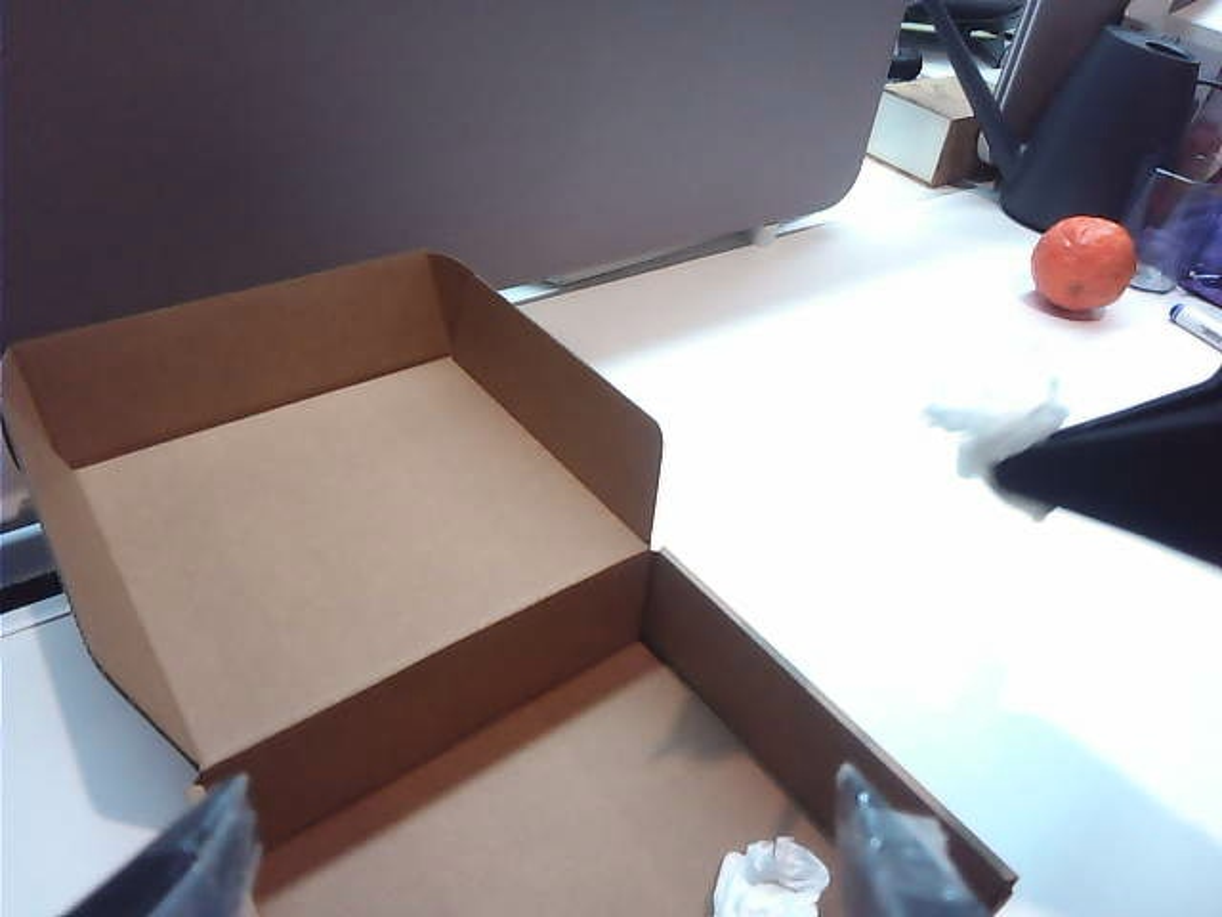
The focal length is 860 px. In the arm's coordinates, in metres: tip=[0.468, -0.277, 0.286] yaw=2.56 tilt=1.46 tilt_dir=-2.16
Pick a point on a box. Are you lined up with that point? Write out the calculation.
Box: pixel (346, 507)
Where the gripper would land if lowered straight down: below the image
Offset right in the image ≈ -0.110 m
Offset up in the image ≈ 0.247 m
Image right, in the arm's axes = (cos(yaw), sin(yaw)) = (cos(2.56), sin(2.56)) = (-0.836, 0.549)
Image up, in the arm's axes = (-sin(yaw), cos(yaw)) = (-0.549, -0.836)
Move = offset right * image right + offset up * image up = -0.110 * (-0.836, 0.549) + 0.247 * (-0.549, -0.836) = (-0.044, -0.267) m
Target = tip + move = (0.468, -0.277) + (-0.044, -0.267) = (0.424, -0.544) m
Length of the move = sqrt((-0.044)^2 + (-0.267)^2) = 0.271 m
Lined up (within 0.02 m)? 0.271 >= 0.02, so no
